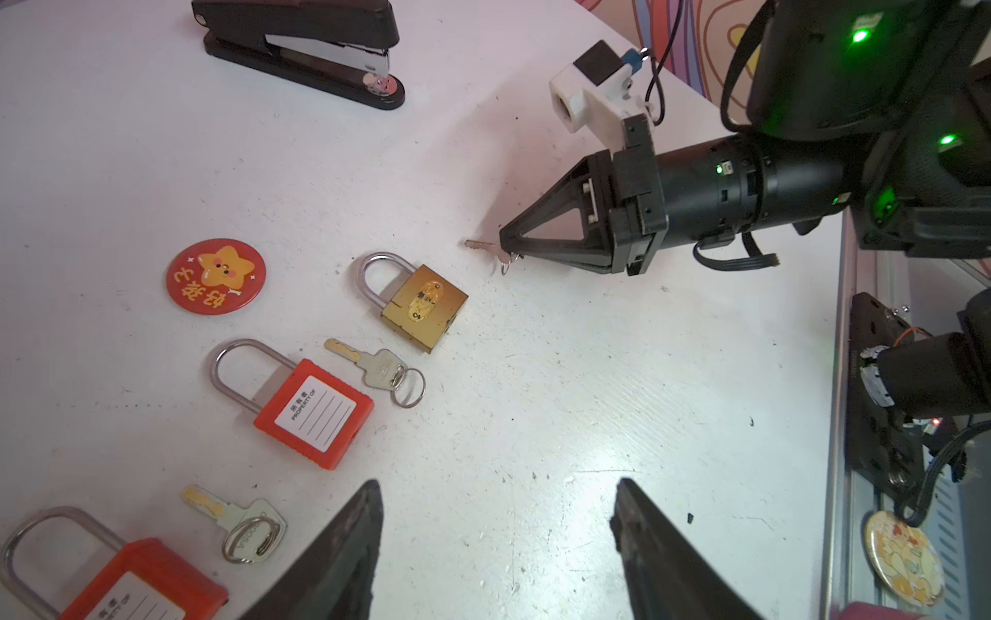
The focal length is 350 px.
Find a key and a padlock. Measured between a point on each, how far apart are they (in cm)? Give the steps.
Key: pixel (249, 543), depth ≈ 17.1 cm
Padlock: pixel (428, 300), depth ≈ 23.1 cm
Gap across the image ≈ 13.7 cm
Depth gap = 23.1 − 17.1 = 6.0 cm
Distance = √(gap across the image² + depth gap²) = √(13.7² + 6.0²) = 15.0 cm
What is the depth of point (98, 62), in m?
0.250
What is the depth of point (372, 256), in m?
0.248
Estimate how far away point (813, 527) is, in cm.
26.6
